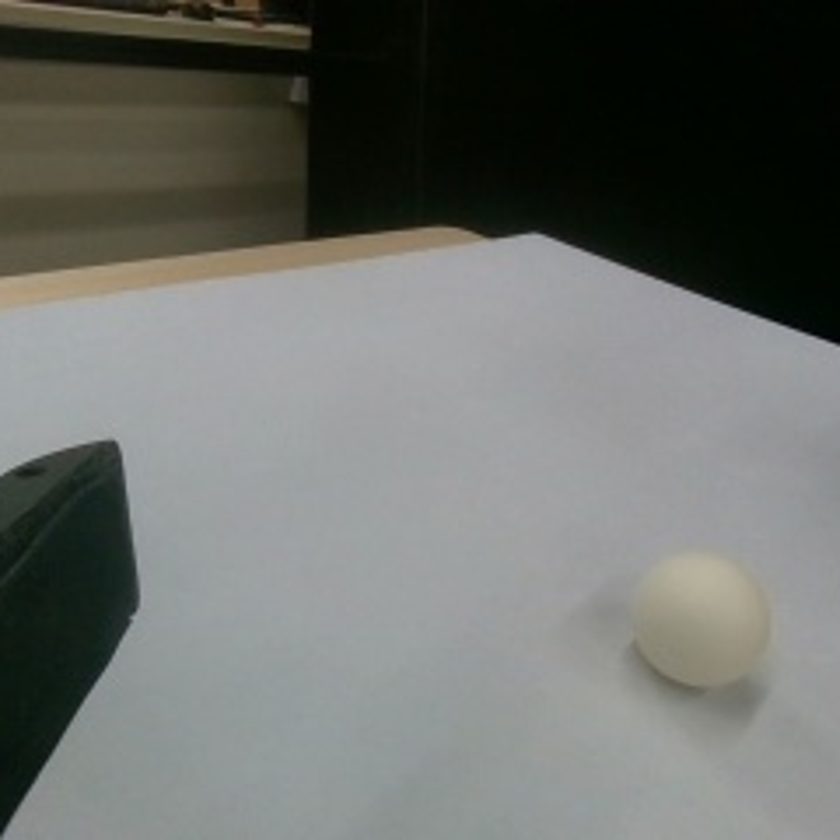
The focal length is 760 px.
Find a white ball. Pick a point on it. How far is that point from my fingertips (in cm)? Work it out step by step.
Where the fingertips would meet: pixel (481, 471), depth ~ 11.4 cm
White ball: pixel (701, 617), depth ~ 21.7 cm
Ahead = object depth - fingertip depth = 21.7 - 11.4 = 10.3 cm
Right of the fingertips ~ 7.2 cm
Down from the fingertips ~ 4.9 cm
Total distance = sqrt(ahead**2 + right**2 + down**2) = sqrt(10.3**2 + 7.2**2 + 4.9**2) = 13.5 cm
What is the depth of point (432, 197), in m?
1.40
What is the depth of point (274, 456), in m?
0.31
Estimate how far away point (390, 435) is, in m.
0.34
